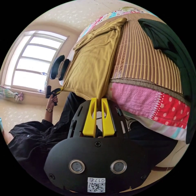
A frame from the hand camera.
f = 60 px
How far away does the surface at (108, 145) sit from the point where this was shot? About 4.3 centimetres from the camera.
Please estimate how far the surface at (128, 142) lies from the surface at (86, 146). Looks like 4.0 centimetres.
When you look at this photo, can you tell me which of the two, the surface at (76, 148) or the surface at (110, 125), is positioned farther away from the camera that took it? The surface at (110, 125) is the farther one.
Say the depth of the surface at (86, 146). I'd estimate 4.2 centimetres.
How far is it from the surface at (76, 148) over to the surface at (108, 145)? I'd say 2.9 centimetres.
